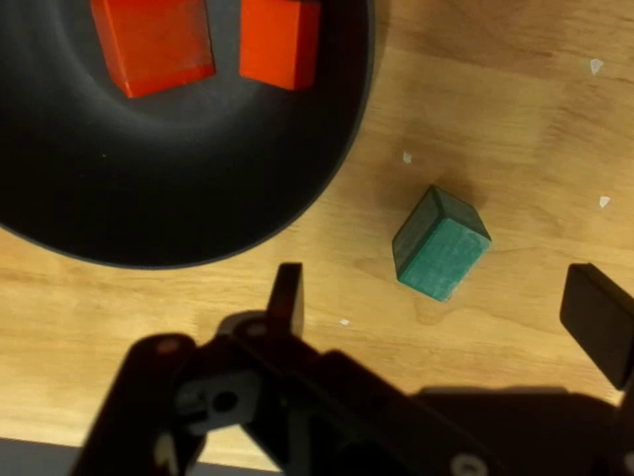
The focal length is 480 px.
- Quick one: depth of the black bowl at pixel [112, 208] (inches)? Digits only.
= 8.5
- For this image, determine the depth of the teal block at pixel [445, 258]. (in inches) Digits only.
= 8.6
- For this image, determine the depth of the surface at [401, 343]. (in inches) Digits only.
= 11.5
